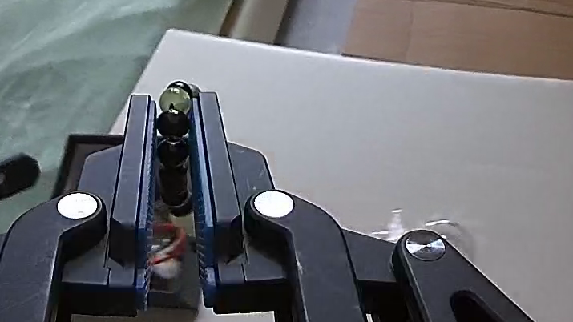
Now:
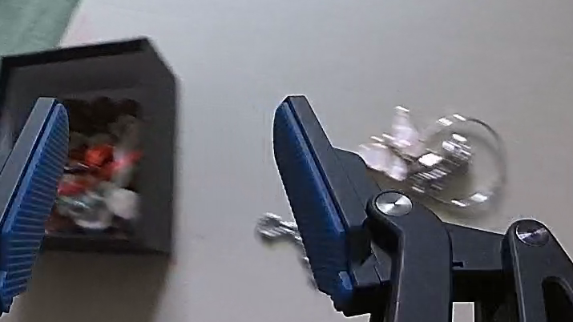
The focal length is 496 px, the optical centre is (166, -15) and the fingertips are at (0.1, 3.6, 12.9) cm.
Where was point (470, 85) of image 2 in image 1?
[455, 195]
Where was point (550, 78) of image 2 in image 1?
[521, 194]
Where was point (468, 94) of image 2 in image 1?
[453, 203]
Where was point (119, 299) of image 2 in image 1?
out of view
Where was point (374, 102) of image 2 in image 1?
[372, 202]
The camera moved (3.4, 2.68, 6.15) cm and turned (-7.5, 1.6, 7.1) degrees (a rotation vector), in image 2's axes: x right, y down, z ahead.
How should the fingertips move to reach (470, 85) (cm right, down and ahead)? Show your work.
In image 1: (455, 195)
Lens distortion: too large to triangulate
Depth by eye ~ 24.0 cm
Right of the camera ~ 17.3 cm
Down from the camera ~ 5.7 cm
From the fingertips = (right, down, depth) - fingertips = (17.3, 5.7, 24.0) - (0.1, 3.6, 12.9) = (17.2, 2.1, 11.1) cm
Between the fingers? no
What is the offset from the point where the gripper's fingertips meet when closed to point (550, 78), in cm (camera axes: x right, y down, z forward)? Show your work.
In image 1: (521, 194)
Lens distortion: too large to triangulate
Depth by eye ~ 21.8 cm
Right of the camera ~ 22.2 cm
Down from the camera ~ 5.4 cm
From the fingertips = (right, down, depth) - fingertips = (22.2, 5.4, 21.8) - (0.1, 3.6, 12.9) = (22.1, 1.8, 8.9) cm
Between the fingers? no
